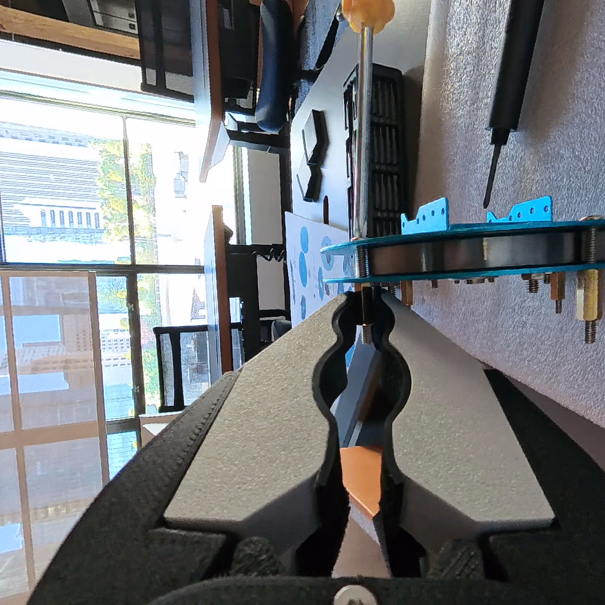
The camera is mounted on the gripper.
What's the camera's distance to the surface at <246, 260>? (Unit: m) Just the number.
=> 1.404
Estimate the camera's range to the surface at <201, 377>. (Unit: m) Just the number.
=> 3.118
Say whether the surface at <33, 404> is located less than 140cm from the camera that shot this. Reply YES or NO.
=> NO
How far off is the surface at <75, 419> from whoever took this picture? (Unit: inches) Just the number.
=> 128.4
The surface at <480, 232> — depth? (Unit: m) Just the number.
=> 0.105
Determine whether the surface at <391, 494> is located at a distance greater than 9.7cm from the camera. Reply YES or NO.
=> NO
